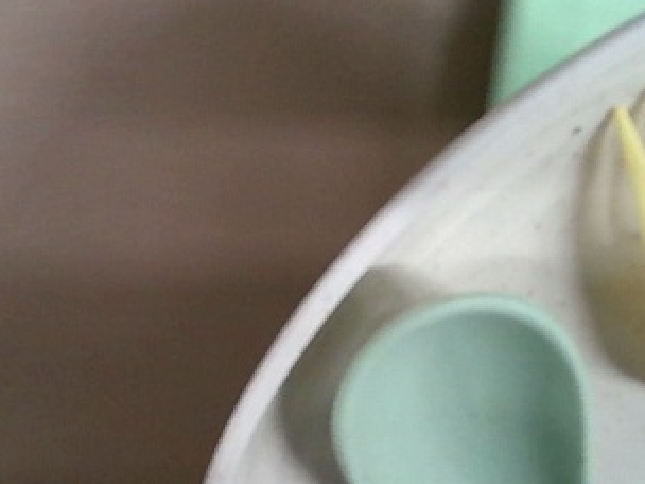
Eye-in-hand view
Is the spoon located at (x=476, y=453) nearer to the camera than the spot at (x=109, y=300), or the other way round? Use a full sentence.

In the comparison between the spot at (x=109, y=300) and the spoon located at (x=476, y=453), the closer to the camera is the spoon located at (x=476, y=453).

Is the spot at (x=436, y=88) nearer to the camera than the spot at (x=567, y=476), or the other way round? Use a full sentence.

In the comparison between the spot at (x=567, y=476) and the spot at (x=436, y=88), the closer to the camera is the spot at (x=567, y=476).

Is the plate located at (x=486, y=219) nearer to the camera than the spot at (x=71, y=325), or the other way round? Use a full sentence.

In the comparison between the spot at (x=71, y=325) and the plate located at (x=486, y=219), the closer to the camera is the plate located at (x=486, y=219).

